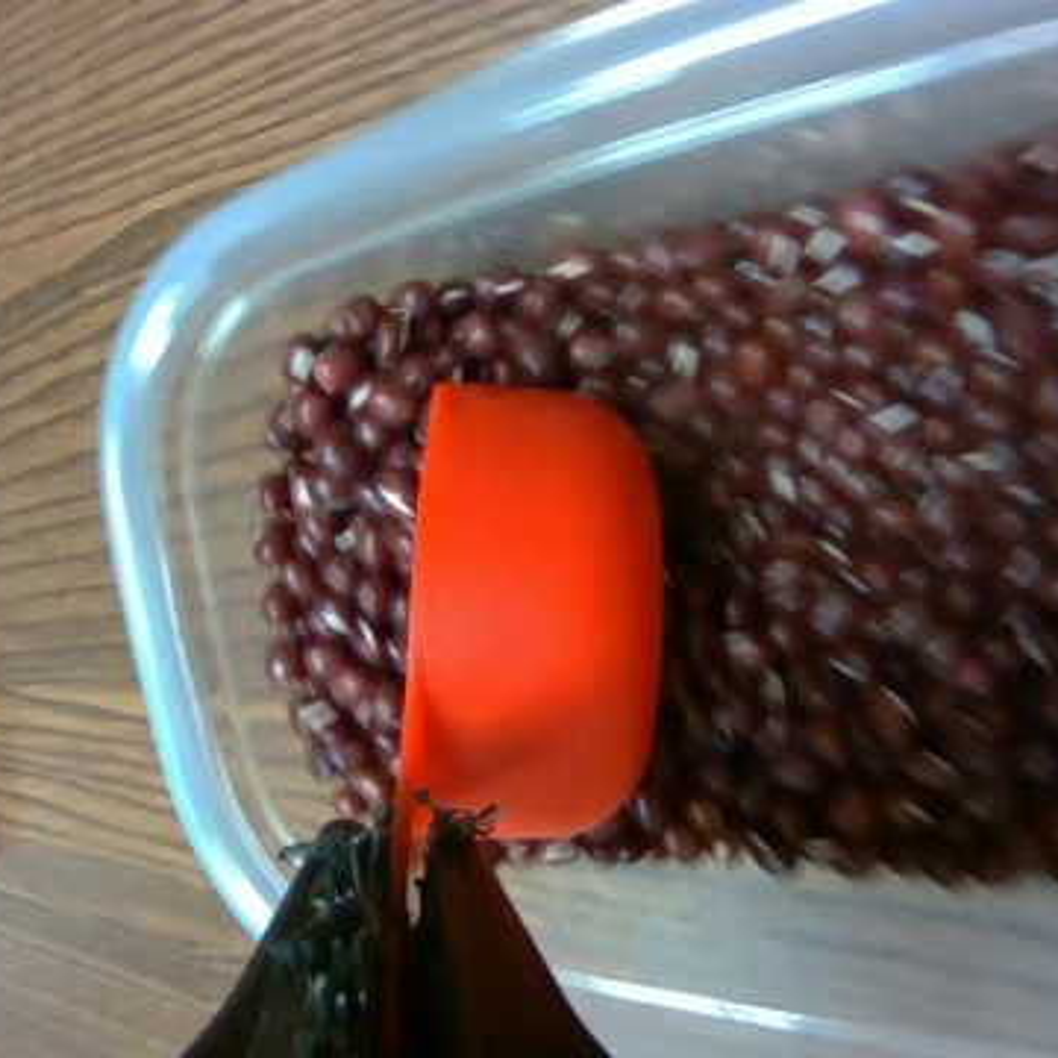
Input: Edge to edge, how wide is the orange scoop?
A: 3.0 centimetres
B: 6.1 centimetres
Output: A
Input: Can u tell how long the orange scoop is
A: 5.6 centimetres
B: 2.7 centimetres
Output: A
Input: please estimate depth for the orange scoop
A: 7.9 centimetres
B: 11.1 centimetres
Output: B
